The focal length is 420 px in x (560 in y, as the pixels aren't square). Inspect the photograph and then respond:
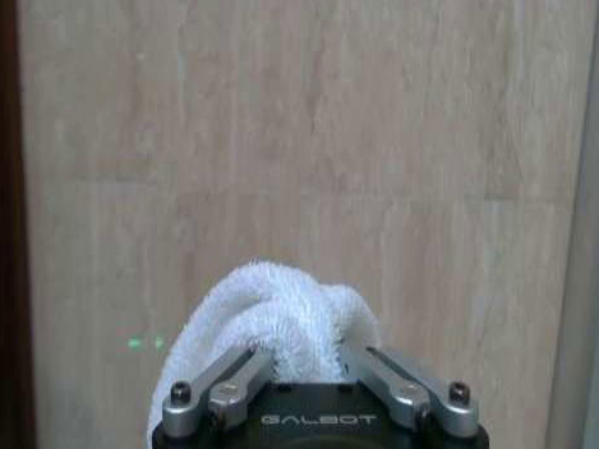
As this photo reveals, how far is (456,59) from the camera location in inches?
15.40

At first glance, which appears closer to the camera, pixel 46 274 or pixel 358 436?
pixel 358 436

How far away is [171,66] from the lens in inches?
14.55

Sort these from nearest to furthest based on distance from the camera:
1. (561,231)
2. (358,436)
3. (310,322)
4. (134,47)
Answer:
(358,436)
(310,322)
(134,47)
(561,231)

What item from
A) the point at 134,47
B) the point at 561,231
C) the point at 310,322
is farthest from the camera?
the point at 561,231

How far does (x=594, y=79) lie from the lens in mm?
392

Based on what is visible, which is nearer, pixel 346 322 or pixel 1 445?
pixel 346 322

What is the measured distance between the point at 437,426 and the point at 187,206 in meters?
0.302

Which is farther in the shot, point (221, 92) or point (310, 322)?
point (221, 92)

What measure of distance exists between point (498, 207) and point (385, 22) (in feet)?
0.581

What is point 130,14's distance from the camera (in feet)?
1.181

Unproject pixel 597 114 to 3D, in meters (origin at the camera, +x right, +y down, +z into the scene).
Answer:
(0.277, -0.078, 0.391)

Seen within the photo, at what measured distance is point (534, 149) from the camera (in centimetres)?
41.0

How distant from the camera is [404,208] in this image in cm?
40.7

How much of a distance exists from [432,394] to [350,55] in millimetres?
290

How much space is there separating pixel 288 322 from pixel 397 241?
259mm

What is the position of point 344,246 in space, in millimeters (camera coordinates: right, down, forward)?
(43, 16, 407)

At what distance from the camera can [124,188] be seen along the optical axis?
1.252 ft

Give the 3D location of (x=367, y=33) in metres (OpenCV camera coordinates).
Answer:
(0.062, -0.133, 0.381)

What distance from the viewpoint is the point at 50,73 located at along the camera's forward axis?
14.18 inches

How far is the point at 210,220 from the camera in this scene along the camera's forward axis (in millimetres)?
393

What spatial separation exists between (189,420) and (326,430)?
0.041 metres

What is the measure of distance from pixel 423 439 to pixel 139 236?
1.068 ft
